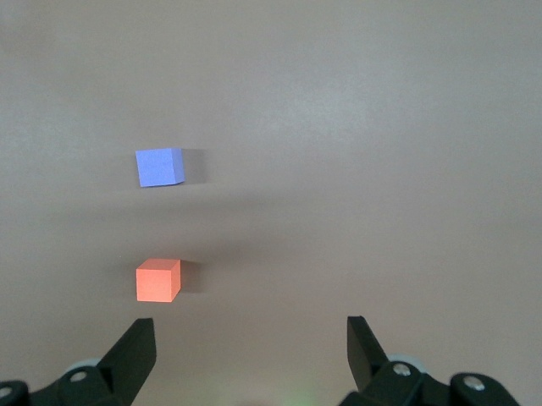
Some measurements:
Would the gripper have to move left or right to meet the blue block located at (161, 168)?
left
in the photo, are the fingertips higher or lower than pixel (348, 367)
higher
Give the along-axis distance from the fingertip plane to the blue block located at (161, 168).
15.1 inches
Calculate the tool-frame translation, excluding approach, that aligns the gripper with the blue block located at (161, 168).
6.6 inches left / 2.9 inches up
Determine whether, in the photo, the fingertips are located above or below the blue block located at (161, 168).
below
